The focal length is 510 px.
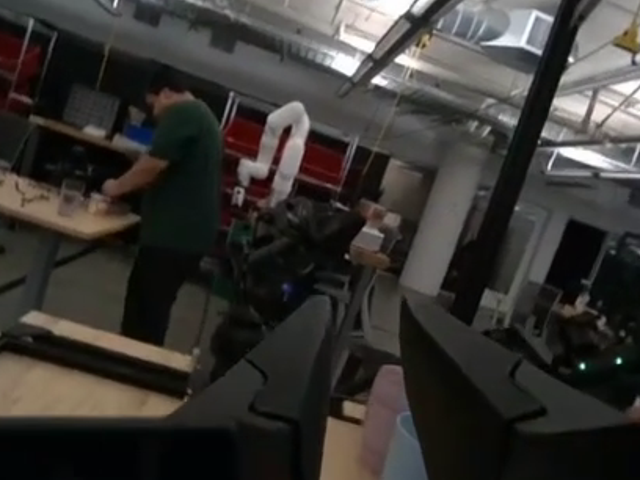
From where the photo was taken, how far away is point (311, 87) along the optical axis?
4761 mm

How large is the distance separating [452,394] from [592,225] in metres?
5.454

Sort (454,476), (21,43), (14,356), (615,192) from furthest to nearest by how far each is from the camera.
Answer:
(615,192) → (21,43) → (14,356) → (454,476)

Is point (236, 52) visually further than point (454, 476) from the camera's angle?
Yes

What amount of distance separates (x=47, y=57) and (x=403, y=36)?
3.049 metres

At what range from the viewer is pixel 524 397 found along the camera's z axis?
63 mm

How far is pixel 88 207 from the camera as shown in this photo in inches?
93.16

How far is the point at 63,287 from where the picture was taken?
3.486 meters

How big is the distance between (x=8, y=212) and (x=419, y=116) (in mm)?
3847

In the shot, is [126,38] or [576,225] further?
[576,225]

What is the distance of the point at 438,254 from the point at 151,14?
3.448 metres

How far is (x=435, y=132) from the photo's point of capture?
4.981 meters

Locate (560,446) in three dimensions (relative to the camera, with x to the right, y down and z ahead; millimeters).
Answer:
(24, 21, 50)

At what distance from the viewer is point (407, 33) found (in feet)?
10.305

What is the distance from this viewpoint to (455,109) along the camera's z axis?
4.929 meters

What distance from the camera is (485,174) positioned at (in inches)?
197.53

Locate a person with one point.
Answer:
(176, 185)

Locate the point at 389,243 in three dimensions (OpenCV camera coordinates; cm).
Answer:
(38.3, 2.0, 278.1)
